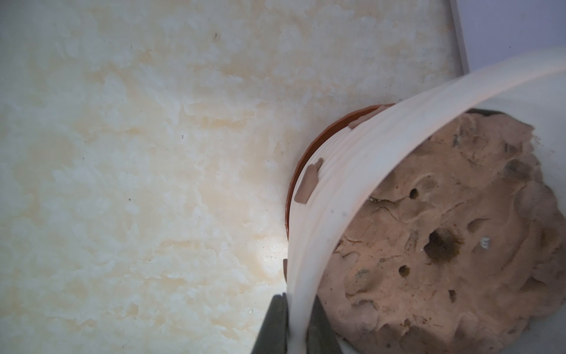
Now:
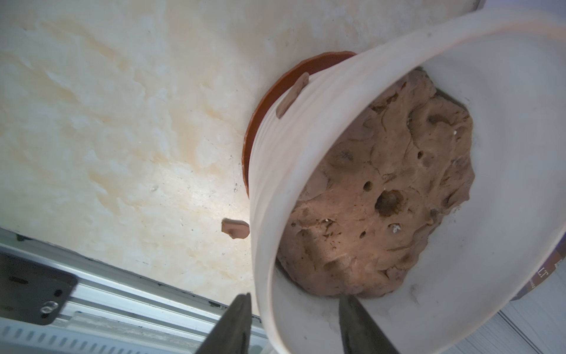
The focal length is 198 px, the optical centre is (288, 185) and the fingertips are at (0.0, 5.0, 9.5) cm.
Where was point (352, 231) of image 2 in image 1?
[438, 308]
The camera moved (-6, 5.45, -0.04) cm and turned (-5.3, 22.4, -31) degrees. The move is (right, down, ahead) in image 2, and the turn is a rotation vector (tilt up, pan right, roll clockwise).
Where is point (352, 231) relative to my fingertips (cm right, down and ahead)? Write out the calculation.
Match in image 1: (438, 308)
Lens distortion: small
With the camera's turn undone = (438, 308) rotated by (5.3, -22.4, 31) degrees = (277, 302)
Disparity in x = 277 - 352 = -75 px
Pixels from centre = 277 - 288 = -11 px
Depth = (focal length * move right - pixels from centre * move ahead) / disparity = (198 * (-6) - (-11) * (-0.04)) / (-75) = (-1188 - 0.44) / (-75) = -1188.44 / (-75) = 15.8 cm
Right of the camera ~ 5.1 cm
Down from the camera ~ 3.5 cm
Offset = (right, down, depth) - fingertips = (5.1, 3.5, 15.8) - (0.0, 5.0, 9.5) = (5.1, -1.5, 6.3) cm
Would closing now pinch that exact spot? no
